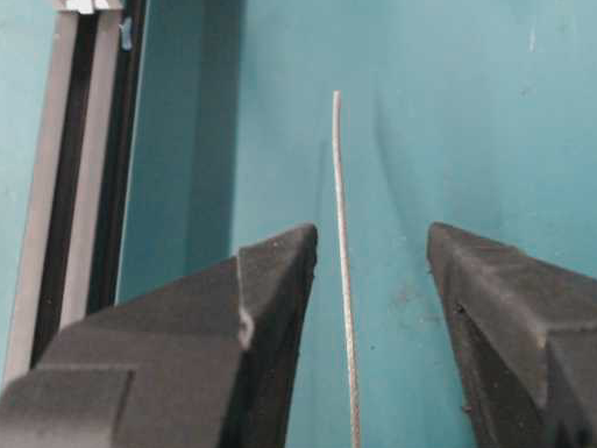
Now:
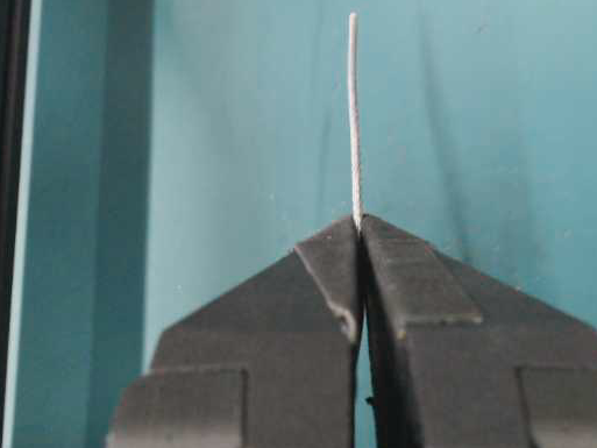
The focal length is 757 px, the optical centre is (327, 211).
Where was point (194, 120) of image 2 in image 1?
[272, 164]
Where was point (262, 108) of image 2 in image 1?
[331, 155]
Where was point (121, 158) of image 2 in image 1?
[208, 195]
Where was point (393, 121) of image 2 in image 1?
[447, 169]
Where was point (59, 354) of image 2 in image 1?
hidden
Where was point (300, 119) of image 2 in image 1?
[365, 165]
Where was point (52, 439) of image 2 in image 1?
hidden
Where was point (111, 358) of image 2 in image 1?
hidden
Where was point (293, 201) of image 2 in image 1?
[358, 236]
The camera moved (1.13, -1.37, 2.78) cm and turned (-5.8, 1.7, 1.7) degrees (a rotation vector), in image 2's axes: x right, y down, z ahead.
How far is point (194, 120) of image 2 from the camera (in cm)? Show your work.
Same point in image 1: (272, 164)
Lens distortion: small
Without the rotation = (272, 164) rotated by (5.8, -1.7, -1.7) degrees = (246, 88)
Shift in x = 246 - 194 = 52 px
Pixels from centre = 246 - 327 = -81 px
Depth = (focal length · move right - pixels from centre · move ahead) / shift = (757 · 1.13 - (-81) · 2.78) / 52 = (855.41 - (-225.18)) / 52 = 1080.59 / 52 = 20.8 cm
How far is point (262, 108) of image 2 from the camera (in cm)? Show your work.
Same point in image 1: (331, 155)
Lens distortion: small
Without the rotation = (331, 155) rotated by (5.8, -1.7, -1.7) degrees = (306, 77)
Shift in x = 306 - 262 = 44 px
Pixels from centre = 306 - 327 = -21 px
Depth = (focal length · move right - pixels from centre · move ahead) / shift = (757 · 1.13 - (-21) · 2.78) / 44 = (855.41 - (-58.38)) / 44 = 913.79 / 44 = 20.8 cm
